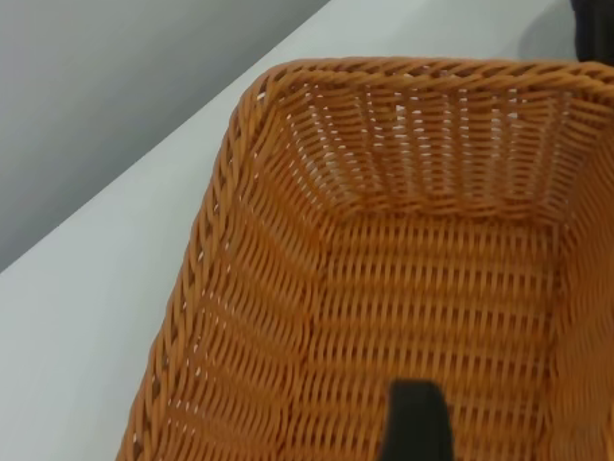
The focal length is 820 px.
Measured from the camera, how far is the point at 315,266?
44.0 cm

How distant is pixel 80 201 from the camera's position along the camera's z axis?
596 millimetres

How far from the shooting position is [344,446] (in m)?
0.39

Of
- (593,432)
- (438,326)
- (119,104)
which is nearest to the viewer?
(593,432)

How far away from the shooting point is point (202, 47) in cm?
59.2

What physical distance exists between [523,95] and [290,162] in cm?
12.6

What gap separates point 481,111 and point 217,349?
6.55 inches

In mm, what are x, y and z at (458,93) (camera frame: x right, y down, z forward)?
(70, -63, 383)

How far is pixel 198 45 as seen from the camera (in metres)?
0.59

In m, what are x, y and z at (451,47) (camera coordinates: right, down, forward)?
(0.087, -0.110, 0.499)

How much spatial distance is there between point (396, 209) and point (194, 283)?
129 millimetres

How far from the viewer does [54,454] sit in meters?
0.45

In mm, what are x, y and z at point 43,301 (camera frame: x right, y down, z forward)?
(-158, 43, 501)

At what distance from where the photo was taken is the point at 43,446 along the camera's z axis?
449 millimetres

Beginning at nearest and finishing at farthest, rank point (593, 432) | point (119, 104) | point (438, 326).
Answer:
1. point (593, 432)
2. point (438, 326)
3. point (119, 104)

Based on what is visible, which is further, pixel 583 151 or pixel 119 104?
pixel 119 104

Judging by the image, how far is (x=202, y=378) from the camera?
1.224ft

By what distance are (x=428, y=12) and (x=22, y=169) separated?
285 millimetres

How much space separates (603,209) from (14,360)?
336 mm

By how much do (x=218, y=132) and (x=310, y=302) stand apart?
0.481ft

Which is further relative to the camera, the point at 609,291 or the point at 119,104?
the point at 119,104

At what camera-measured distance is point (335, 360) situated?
415mm
